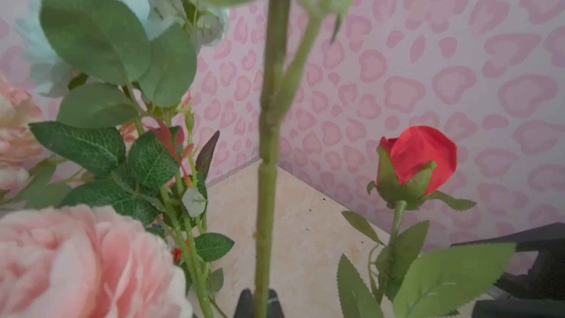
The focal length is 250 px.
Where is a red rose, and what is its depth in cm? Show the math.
Location: (421, 146)
Opposite edges: (394, 171), (452, 141)
Apparent size = sqrt((452 - 394)^2 + (171 - 141)^2) = 65 px
Actual size: about 4.8 cm
Depth = focal length * actual size / apparent size = 250 * 4.8 / 65 = 18.5 cm
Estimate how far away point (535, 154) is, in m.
0.468
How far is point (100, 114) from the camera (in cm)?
14.1
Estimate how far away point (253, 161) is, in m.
0.902
